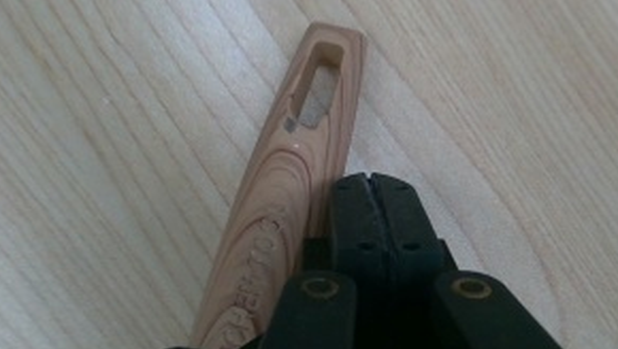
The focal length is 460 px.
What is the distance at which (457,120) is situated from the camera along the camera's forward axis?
12.3 cm

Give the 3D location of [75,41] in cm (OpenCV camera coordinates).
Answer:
(-6.1, -3.5, 12.4)

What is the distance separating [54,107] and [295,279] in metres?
0.086

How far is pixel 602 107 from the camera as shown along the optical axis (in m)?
0.125

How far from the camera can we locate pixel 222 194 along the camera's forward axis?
4.67 inches

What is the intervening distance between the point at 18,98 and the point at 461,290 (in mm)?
116

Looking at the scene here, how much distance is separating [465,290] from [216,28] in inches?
3.68

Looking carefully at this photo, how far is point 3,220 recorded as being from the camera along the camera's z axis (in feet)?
0.381

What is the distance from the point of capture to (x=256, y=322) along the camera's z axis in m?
0.082

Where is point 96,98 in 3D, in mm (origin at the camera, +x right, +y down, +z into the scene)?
(-54, -19, 122)

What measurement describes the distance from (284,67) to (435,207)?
5.5 cm

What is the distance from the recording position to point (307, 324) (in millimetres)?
61

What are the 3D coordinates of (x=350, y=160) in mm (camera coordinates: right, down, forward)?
(11, -4, 120)

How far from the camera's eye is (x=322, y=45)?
0.399ft

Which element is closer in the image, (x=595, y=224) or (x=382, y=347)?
(x=382, y=347)

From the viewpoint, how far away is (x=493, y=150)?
0.122m

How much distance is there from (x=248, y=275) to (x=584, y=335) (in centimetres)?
9.1

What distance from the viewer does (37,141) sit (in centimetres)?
12.0

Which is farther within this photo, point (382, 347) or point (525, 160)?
point (525, 160)

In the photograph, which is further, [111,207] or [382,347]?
[111,207]

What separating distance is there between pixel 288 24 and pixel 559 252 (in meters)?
0.094
